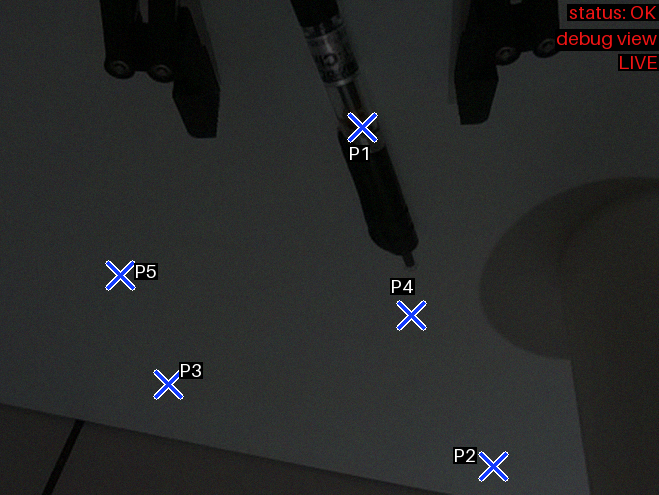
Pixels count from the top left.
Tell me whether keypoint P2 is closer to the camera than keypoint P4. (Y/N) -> N.
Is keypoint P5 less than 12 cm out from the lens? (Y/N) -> N.
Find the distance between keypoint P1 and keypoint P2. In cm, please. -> 22.1
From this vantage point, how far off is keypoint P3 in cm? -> 29.5
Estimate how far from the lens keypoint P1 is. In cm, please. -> 19.6
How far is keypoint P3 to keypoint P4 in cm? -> 13.0
